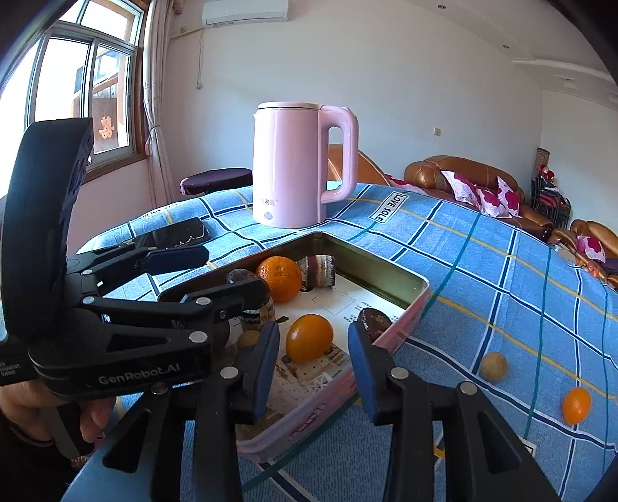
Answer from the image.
Depth comparison of the pink kettle near <290, 143> and the orange near <309, 333>: the farther is the pink kettle.
Side to side, the width of the orange near <309, 333> is about 3.5 centimetres.
